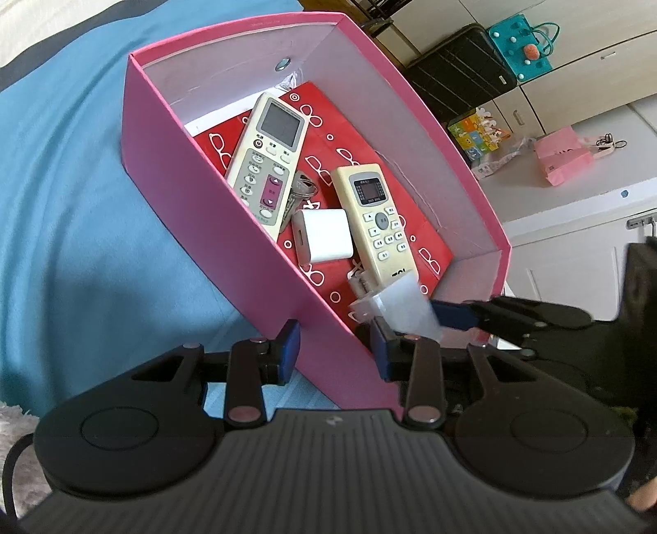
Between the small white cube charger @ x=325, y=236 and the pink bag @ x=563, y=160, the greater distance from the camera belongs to the pink bag.
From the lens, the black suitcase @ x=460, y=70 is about one hundred thirteen centimetres away.
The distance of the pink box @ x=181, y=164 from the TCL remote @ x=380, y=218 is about seventeen centimetres.
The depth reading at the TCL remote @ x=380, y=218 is twenty-five centimetres.
